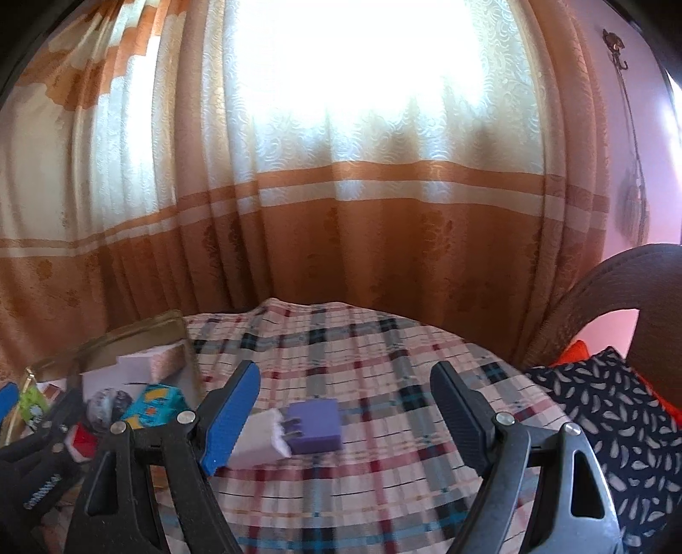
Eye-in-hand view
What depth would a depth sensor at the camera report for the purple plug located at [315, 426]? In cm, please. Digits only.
16.6
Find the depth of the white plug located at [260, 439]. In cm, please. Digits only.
15.0
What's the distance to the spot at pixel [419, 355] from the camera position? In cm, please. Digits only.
24.2
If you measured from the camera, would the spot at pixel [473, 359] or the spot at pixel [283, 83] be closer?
spot at pixel [473, 359]
